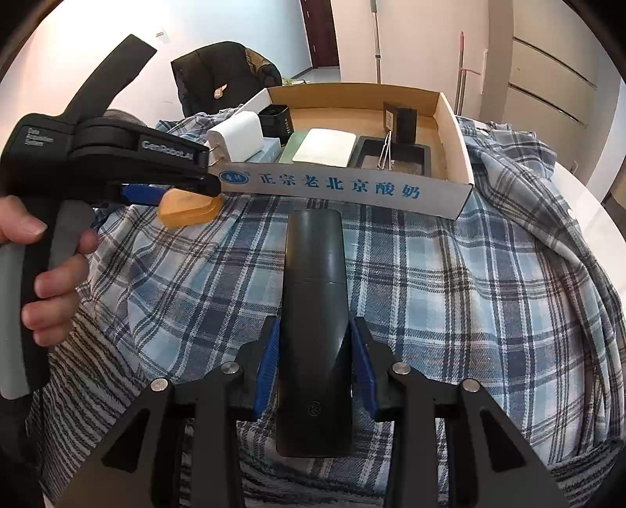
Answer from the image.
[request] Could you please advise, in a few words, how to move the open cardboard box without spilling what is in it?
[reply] Keep it level and lift with support underneath.
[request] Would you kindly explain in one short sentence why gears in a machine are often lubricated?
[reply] Lubrication reduces friction and wear between the gear teeth.
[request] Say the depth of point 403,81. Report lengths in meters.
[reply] It's roughly 1.111 m from the lens.
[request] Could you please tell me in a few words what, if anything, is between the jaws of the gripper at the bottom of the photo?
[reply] A long, dark, rounded object.
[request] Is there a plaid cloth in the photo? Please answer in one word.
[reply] Yes
